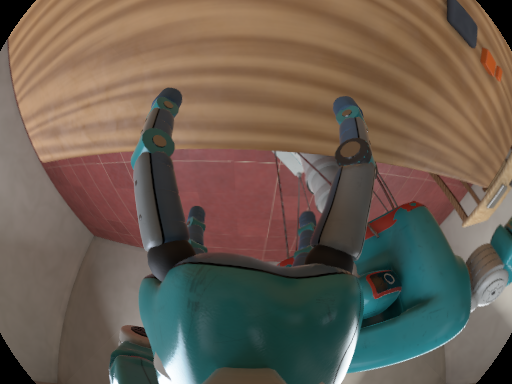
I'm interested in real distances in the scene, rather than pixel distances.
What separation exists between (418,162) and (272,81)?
31.8cm

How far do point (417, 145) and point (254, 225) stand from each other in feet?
5.22

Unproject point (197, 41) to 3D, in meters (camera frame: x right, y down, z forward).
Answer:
(-0.067, -0.171, 0.141)

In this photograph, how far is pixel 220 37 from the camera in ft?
0.46

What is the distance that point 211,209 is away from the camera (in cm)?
156.2

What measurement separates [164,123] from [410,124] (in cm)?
32.7

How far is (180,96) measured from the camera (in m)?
0.08

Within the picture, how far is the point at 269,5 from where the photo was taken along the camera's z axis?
111mm

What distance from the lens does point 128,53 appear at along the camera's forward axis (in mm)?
134

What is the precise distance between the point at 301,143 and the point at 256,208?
131.8cm

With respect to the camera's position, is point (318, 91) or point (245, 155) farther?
point (245, 155)

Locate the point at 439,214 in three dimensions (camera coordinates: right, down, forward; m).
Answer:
(2.882, 0.353, 1.665)

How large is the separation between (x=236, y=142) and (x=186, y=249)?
21.1 centimetres

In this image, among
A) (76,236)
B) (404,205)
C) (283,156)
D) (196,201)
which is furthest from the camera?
(76,236)

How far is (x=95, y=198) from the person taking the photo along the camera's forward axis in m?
1.52

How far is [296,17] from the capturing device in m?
0.12

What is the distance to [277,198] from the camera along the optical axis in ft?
4.74

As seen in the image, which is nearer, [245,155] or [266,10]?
[266,10]

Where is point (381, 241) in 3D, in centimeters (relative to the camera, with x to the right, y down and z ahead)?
(25.5, 10.1, 28.5)

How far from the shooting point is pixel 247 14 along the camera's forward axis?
0.394ft

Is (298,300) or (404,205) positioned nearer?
(298,300)

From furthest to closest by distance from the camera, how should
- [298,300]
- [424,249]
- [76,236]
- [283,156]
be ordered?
1. [76,236]
2. [283,156]
3. [424,249]
4. [298,300]

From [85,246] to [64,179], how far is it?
1.51m
